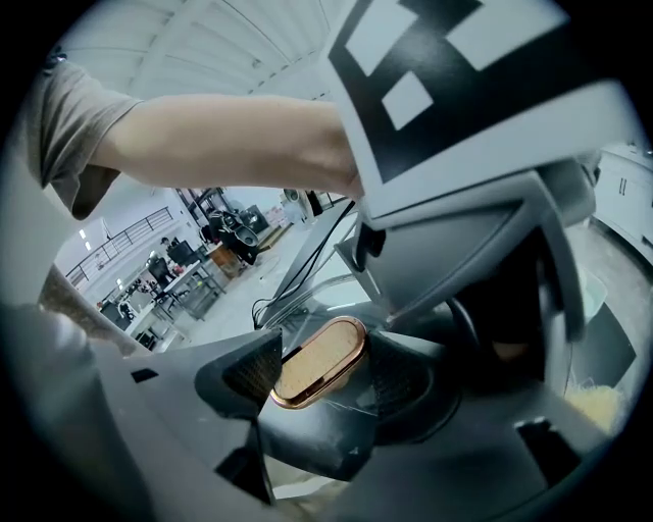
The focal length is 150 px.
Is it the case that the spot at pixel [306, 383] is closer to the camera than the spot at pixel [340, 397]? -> Yes.
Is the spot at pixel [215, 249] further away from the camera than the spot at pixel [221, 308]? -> Yes.
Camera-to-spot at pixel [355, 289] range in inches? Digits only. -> 9
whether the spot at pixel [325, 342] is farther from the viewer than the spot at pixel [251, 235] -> No.
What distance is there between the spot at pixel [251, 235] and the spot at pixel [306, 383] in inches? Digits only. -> 138
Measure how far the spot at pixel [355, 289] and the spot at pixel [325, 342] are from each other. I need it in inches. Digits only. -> 5
